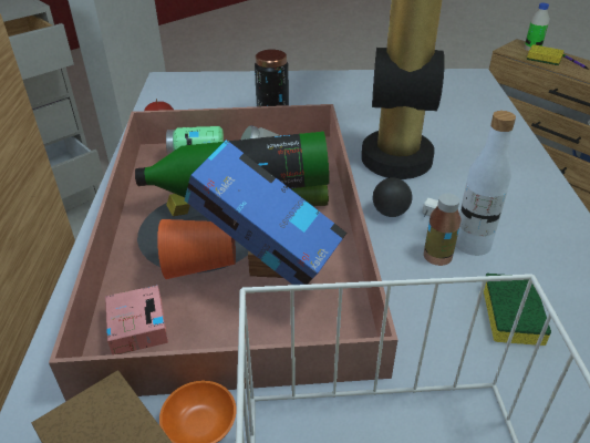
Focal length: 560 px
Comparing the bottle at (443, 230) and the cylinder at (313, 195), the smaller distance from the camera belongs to the bottle.
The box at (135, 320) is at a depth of 73.8 cm.
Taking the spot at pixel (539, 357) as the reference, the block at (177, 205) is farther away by 18.9 cm.
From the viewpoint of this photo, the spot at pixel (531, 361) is 58.3 cm away.
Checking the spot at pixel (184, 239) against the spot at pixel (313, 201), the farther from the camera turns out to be the spot at pixel (313, 201).
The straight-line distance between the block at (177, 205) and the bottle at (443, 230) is 42.4 cm.
